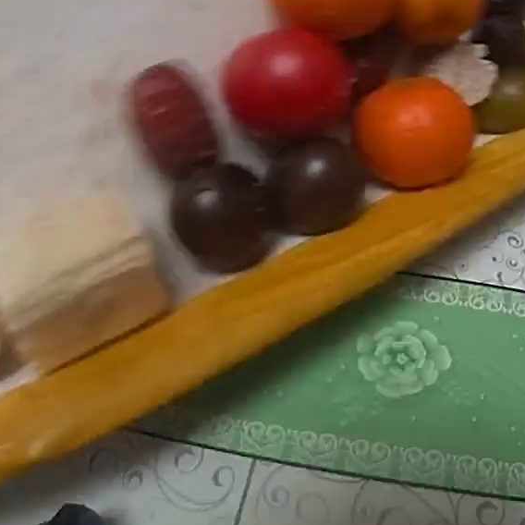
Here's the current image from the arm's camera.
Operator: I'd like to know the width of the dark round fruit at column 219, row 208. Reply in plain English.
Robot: About 2.3 centimeters across.
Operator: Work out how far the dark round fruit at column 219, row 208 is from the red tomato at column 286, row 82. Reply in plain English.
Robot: It's about 3.4 centimeters.
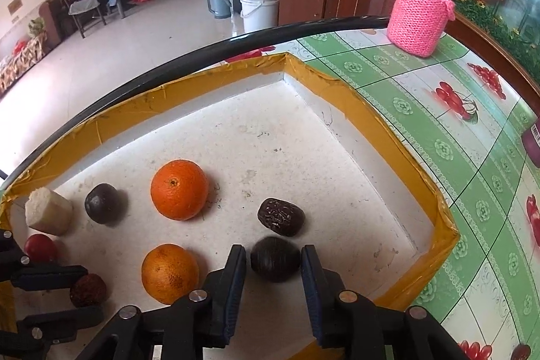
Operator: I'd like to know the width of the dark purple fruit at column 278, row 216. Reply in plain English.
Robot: About 1.8 centimeters across.
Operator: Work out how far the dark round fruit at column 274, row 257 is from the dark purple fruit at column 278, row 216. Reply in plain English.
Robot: It's about 2.2 centimeters.
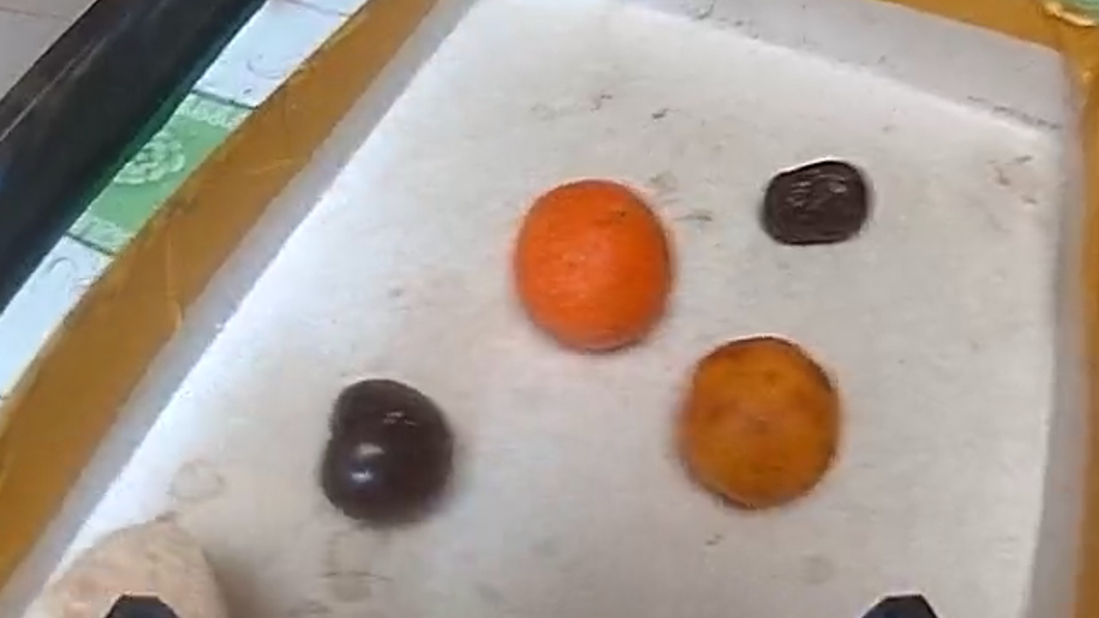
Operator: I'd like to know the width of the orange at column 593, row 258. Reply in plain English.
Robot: About 3.2 centimeters across.
